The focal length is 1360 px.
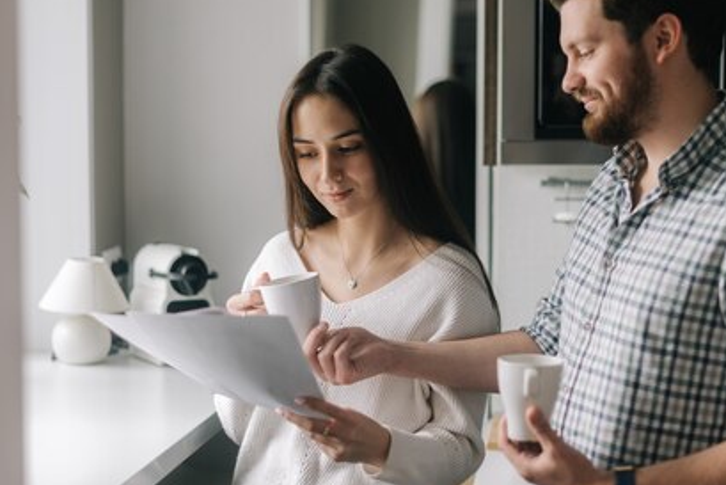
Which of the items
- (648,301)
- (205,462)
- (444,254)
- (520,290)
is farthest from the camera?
(520,290)

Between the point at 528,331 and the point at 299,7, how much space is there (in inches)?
56.6

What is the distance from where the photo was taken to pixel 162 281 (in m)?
3.04

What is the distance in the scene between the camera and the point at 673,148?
1.72 metres

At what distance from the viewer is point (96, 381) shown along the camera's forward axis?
2872 millimetres

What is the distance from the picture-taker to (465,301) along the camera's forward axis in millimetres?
2165

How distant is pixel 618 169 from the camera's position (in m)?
1.82

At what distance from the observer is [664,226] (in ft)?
5.50

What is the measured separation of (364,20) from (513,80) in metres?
0.54

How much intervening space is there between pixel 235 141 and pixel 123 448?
120cm

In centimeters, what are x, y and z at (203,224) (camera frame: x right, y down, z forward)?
(-39, -4, 333)

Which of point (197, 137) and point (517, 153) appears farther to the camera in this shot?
point (197, 137)

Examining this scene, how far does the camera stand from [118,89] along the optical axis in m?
3.31

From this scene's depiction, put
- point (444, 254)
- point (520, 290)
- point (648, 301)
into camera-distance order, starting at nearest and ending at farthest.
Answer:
point (648, 301), point (444, 254), point (520, 290)

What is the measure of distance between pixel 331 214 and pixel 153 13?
1204 mm

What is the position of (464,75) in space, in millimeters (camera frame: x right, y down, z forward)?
(231, -381, 3118)

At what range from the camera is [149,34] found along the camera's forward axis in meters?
3.30

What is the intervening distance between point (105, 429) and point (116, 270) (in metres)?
0.85

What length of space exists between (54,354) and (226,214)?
53 cm

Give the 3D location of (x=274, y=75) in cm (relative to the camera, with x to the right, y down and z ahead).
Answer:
(-21, -40, 327)

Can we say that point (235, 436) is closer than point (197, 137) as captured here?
Yes

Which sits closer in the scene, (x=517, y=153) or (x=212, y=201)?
(x=517, y=153)

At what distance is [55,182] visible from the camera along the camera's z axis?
3.19 meters
